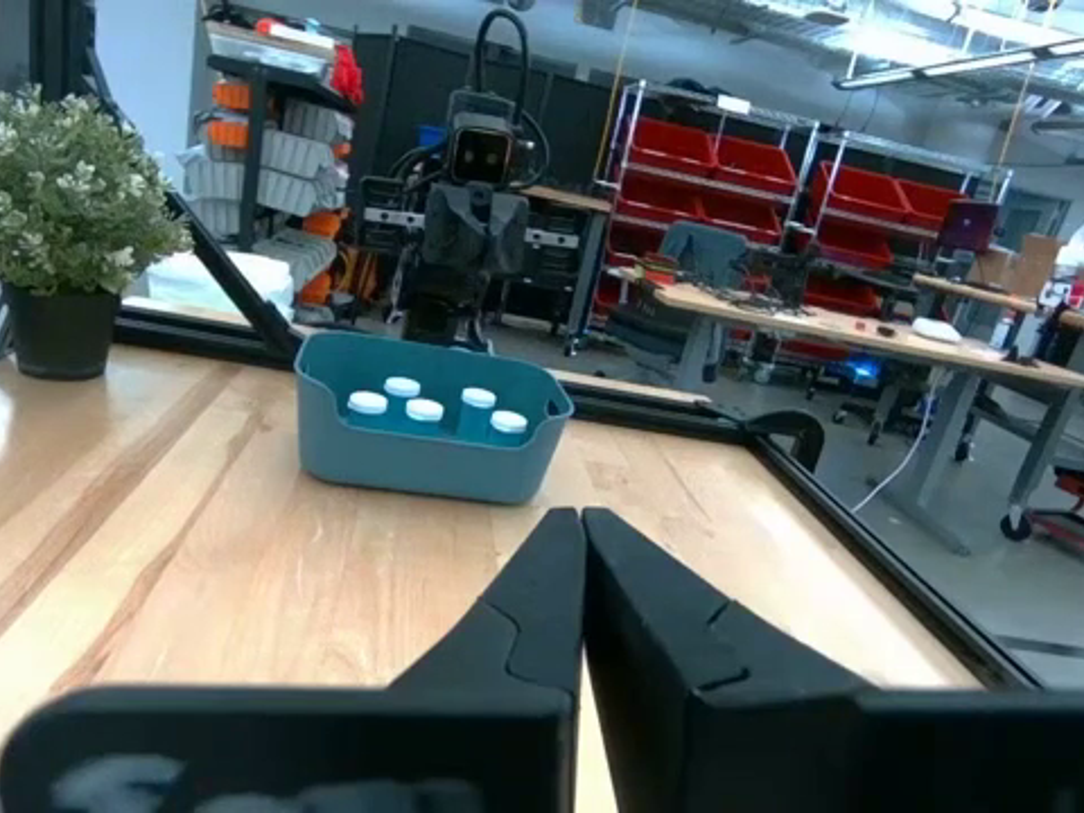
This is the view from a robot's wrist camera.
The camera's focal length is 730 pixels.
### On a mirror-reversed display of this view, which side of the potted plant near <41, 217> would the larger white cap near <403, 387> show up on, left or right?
left

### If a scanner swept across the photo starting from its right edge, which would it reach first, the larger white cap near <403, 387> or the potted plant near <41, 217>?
the larger white cap

